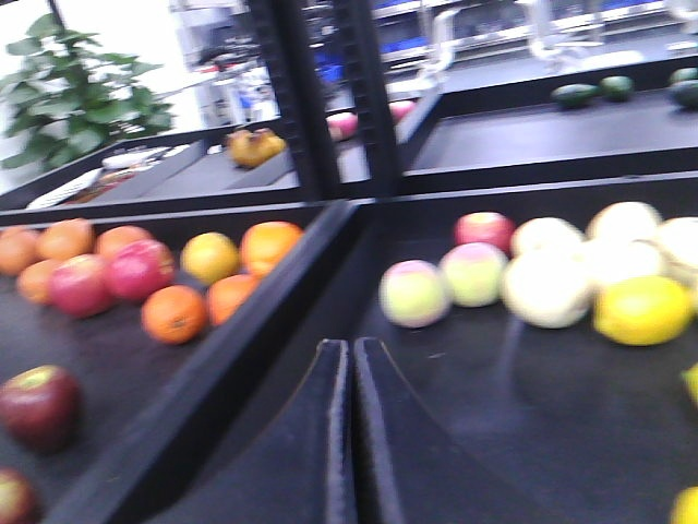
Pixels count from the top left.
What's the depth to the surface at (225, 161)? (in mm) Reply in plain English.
Looks like 1692 millimetres.

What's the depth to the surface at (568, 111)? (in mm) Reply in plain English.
Looks like 1368 millimetres.

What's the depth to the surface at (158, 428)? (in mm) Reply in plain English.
Looks like 454 millimetres.

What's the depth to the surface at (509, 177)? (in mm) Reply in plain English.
Looks like 879 millimetres.

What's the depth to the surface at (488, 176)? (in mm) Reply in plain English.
Looks like 889 millimetres.

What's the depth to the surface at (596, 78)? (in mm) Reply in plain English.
Looks like 1423 millimetres.

